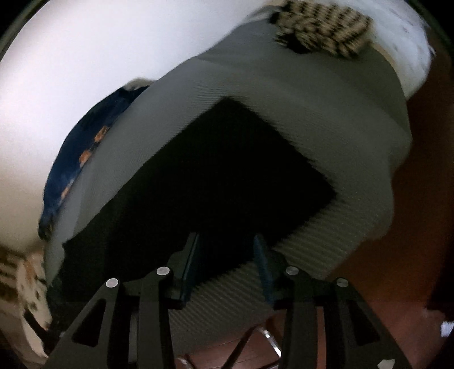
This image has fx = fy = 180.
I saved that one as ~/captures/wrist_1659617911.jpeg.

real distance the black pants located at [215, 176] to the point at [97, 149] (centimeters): 47.7
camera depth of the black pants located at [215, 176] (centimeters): 19.5
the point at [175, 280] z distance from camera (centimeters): 7.5
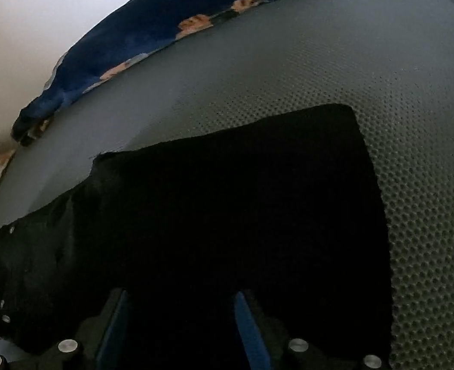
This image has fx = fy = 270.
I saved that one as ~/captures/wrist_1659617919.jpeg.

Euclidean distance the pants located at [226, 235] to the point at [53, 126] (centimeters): 58.0
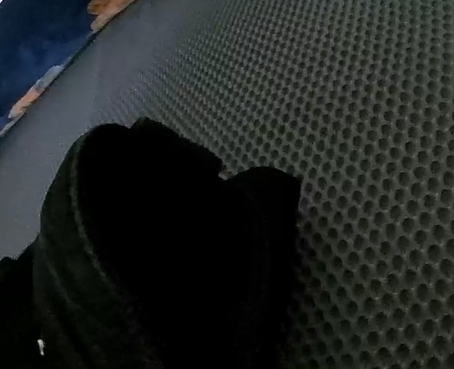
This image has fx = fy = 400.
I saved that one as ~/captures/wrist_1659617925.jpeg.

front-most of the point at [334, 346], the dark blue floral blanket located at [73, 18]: point at [334, 346]
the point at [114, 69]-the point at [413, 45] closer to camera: point at [413, 45]
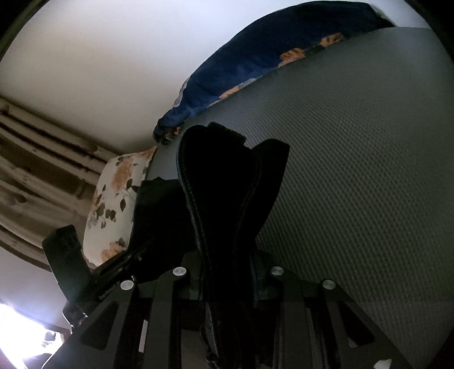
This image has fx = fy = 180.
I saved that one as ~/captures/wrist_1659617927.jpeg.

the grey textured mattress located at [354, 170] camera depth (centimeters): 15.3
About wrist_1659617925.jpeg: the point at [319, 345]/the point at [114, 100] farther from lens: point at [114, 100]
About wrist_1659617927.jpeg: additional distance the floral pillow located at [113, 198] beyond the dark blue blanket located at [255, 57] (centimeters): 41.5
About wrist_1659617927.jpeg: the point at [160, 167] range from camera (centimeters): 61.6
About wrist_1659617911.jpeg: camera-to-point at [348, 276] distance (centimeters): 11.0
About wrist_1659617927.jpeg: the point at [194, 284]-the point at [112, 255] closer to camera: point at [194, 284]
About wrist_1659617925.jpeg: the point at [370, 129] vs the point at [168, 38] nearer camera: point at [370, 129]
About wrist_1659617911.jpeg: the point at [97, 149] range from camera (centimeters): 43.5
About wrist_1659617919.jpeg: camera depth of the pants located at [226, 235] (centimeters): 17.5
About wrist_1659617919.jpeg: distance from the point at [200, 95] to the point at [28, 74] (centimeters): 58.2
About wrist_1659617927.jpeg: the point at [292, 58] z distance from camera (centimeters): 26.4
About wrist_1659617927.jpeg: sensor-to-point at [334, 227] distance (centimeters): 15.3
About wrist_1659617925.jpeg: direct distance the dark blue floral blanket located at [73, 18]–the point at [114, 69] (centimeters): 11.0
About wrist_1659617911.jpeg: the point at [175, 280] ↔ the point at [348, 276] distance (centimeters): 13.7
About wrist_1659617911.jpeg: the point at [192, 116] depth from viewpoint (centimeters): 26.4
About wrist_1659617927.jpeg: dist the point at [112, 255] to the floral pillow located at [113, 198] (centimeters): 25.9
